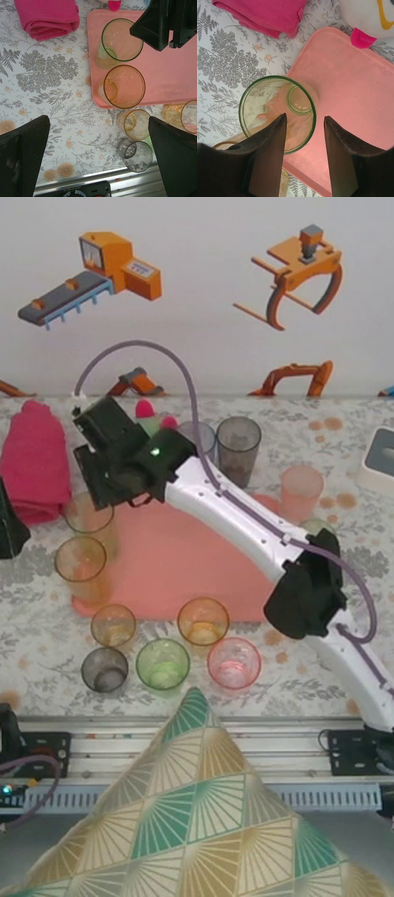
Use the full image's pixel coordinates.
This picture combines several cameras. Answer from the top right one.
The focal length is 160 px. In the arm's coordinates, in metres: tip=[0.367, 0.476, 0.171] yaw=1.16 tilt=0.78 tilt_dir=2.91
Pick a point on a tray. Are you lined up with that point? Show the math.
Tray: at (372, 94)
Where the gripper would land if lowered straight down: (320, 100)
Offset right in the image ≈ 0.090 m
Offset up in the image ≈ 0.012 m
Image right, in the arm's axes = (cos(yaw), sin(yaw)) = (cos(1.16), sin(1.16)) = (0.399, 0.917)
Image up, in the arm's axes = (-sin(yaw), cos(yaw)) = (-0.917, 0.399)
Move = offset right × image right + offset up × image up = 0.090 × (0.399, 0.917) + 0.012 × (-0.917, 0.399) = (0.025, 0.087) m
Goal = tip + move = (0.367, 0.476) + (0.025, 0.087) = (0.392, 0.563) m
Distance to move = √(0.025² + 0.087²) = 0.091 m
Lined up (within 0.02 m)? 0.091 ≥ 0.02, so no
